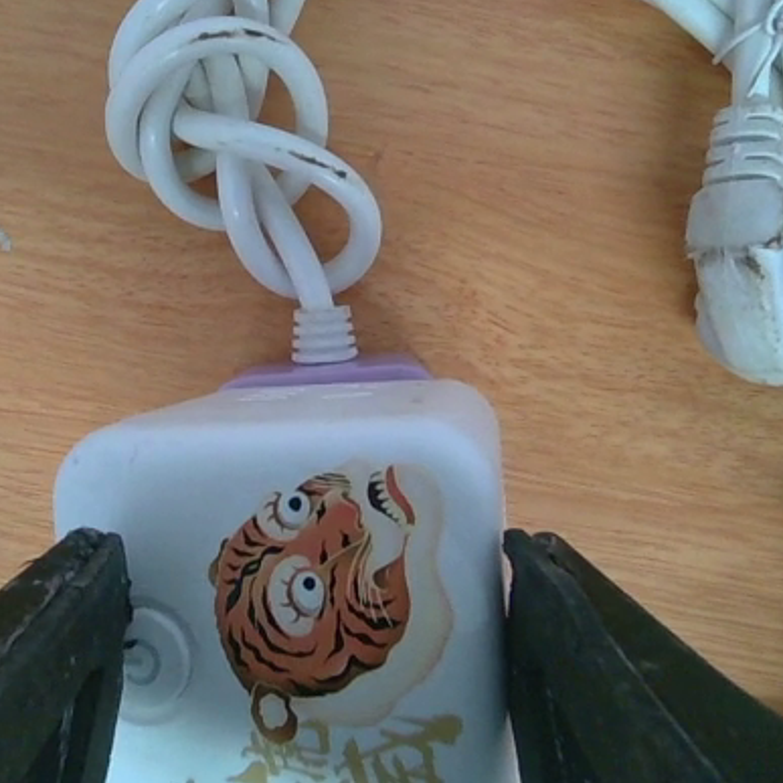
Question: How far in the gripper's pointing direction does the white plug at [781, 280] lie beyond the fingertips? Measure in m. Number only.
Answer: 0.071

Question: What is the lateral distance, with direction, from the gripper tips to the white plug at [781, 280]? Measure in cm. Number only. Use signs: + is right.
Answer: +9.1

